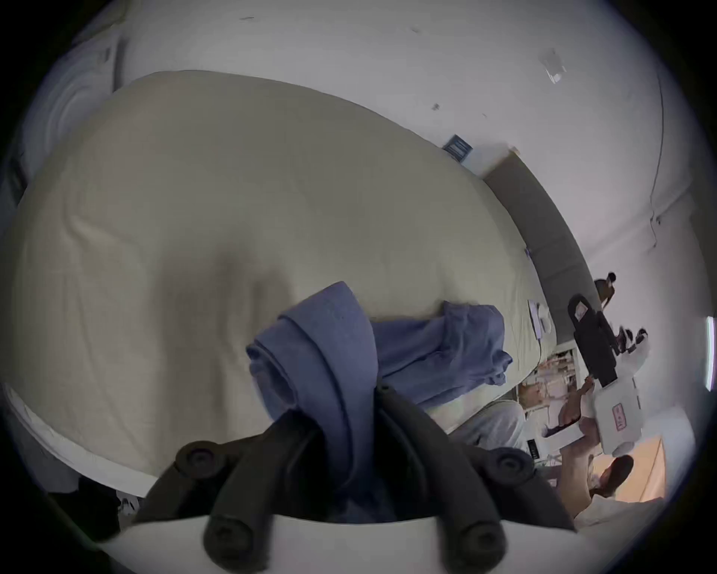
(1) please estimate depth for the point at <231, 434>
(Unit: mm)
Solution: 163 millimeters
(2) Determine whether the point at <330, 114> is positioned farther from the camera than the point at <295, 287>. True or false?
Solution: true
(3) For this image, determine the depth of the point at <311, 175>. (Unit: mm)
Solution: 358 millimeters
